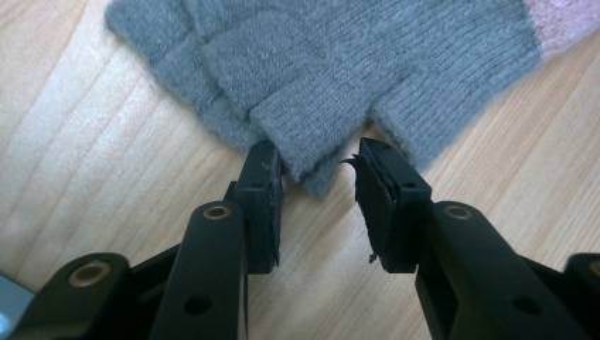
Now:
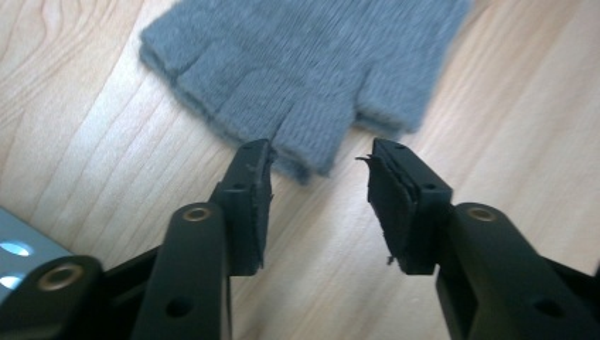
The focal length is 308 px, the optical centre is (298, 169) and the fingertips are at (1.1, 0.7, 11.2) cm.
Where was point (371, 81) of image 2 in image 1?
[401, 91]
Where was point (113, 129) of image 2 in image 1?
[72, 121]
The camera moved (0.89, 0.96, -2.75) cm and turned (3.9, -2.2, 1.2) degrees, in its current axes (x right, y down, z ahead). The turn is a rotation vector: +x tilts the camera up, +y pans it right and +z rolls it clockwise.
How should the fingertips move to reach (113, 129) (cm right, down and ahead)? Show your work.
Match in image 1: (72, 121)
Lens distortion: small
Without the rotation = (72, 121) rotated by (-3.9, 2.2, -1.2) degrees = (91, 148)
Shift in x = 91 - 113 = -22 px
Pixels from centre = 91 - 298 = -207 px
Depth = (focal length * move right - pixels from centre * move ahead) / shift = (308 * 0.89 - (-207) * (-2.75)) / (-22) = (274.12 - 569.25) / (-22) = -295.13 / (-22) = 13.4 cm
Right of the camera = (x - centre x) * depth / focal length = (113 - 298) * 13.4 / 308 = -8.0 cm
Down from the camera = (y - centre y) * depth / focal length = (129 - 169) * 13.4 / 308 = -1.7 cm
From the fingertips = (right, down, depth) - fingertips = (-8.0, -1.7, 13.4) - (1.1, 0.7, 11.2) = (-9.1, -2.4, 2.2) cm
Between the fingers? no
